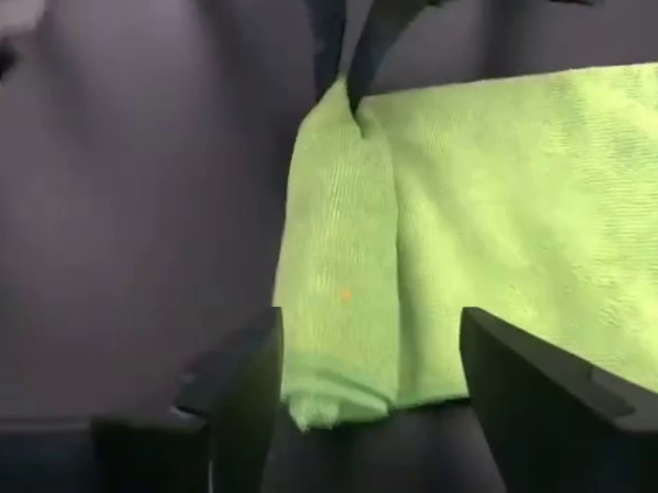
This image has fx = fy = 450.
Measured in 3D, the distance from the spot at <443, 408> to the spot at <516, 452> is 9 cm.
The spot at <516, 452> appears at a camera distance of 8 cm.
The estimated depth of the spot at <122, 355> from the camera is 20 cm.
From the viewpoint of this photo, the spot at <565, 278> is 17 cm away.
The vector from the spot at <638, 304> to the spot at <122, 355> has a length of 22 cm.
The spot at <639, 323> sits 16 cm from the camera.
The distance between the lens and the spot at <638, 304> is 16 cm.
